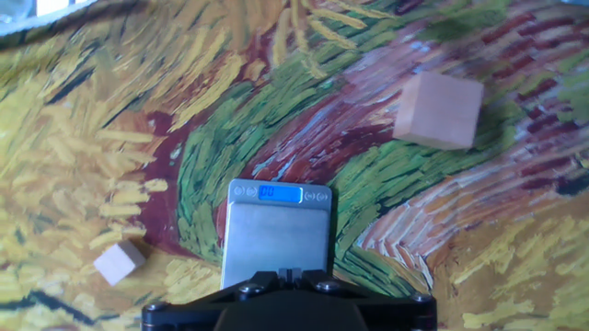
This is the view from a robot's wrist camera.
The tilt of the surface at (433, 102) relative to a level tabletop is 2°.
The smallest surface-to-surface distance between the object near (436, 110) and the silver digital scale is 83 millimetres.
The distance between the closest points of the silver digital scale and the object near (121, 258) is 76 millimetres.
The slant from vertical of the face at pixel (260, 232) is 88°.
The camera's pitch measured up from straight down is 1°.
